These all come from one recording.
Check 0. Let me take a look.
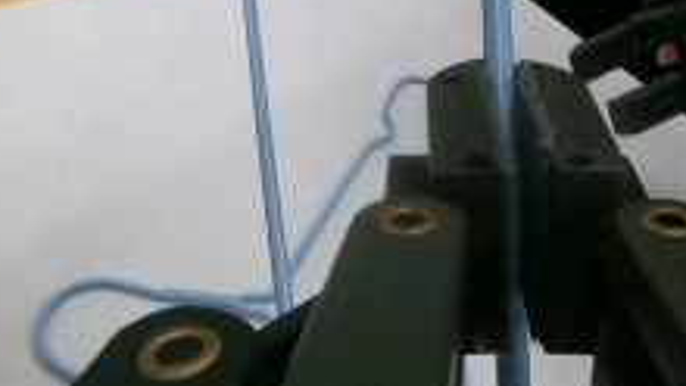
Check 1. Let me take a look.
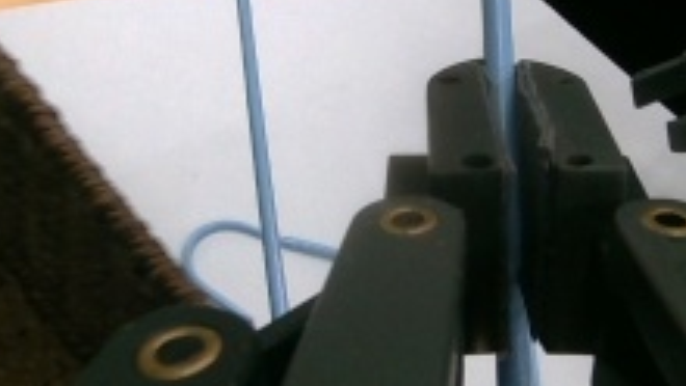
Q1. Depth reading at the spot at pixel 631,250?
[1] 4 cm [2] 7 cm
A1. [2] 7 cm

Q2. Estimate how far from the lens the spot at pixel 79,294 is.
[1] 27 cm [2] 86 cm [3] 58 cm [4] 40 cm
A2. [1] 27 cm

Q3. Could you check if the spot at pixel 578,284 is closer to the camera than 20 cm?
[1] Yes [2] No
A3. [1] Yes

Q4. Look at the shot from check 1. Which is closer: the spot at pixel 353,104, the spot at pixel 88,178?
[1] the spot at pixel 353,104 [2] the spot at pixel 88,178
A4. [2] the spot at pixel 88,178

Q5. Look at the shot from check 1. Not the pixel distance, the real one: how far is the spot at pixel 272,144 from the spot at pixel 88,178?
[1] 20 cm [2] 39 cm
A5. [1] 20 cm

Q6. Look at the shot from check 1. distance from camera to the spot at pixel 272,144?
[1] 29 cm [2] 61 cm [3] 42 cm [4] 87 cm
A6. [3] 42 cm

